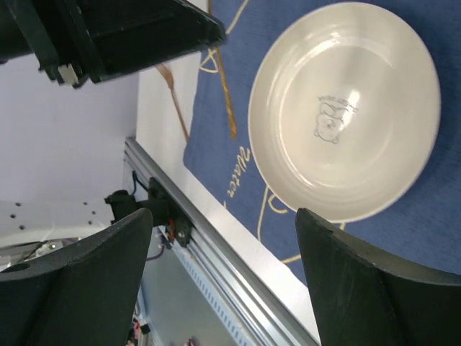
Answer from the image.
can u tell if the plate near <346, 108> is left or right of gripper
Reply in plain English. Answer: From the hand's current position, the plate near <346, 108> is to the right.
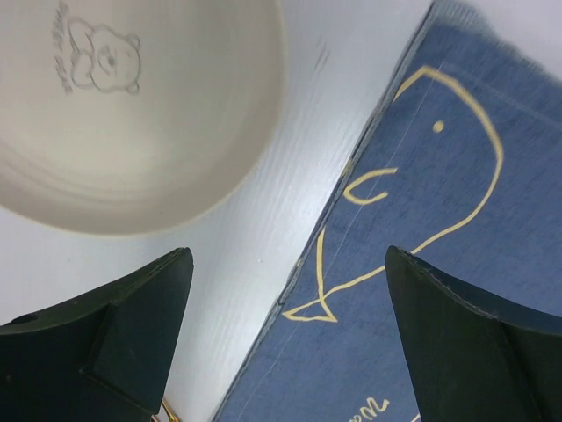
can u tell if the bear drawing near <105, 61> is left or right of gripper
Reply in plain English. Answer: From the hand's current position, the bear drawing near <105, 61> is to the left.
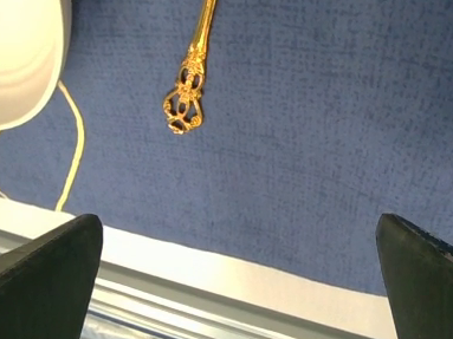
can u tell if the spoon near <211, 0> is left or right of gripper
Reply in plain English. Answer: From the hand's current position, the spoon near <211, 0> is to the left.
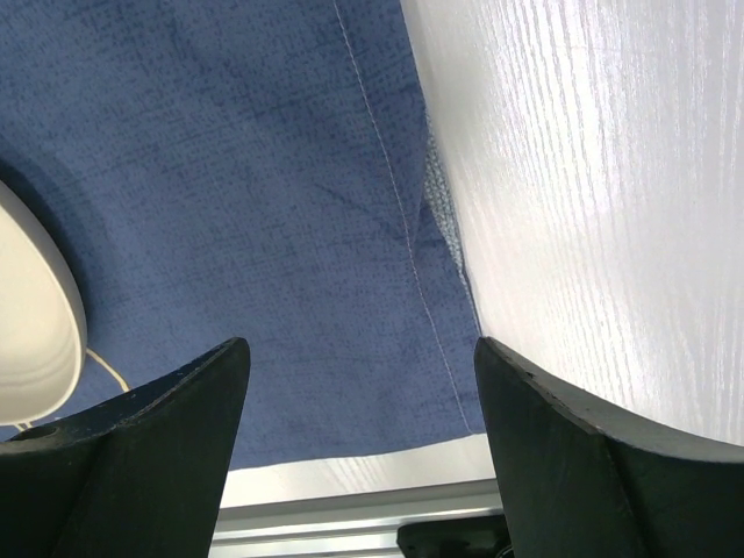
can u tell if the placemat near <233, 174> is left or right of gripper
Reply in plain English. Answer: From the hand's current position, the placemat near <233, 174> is to the left.
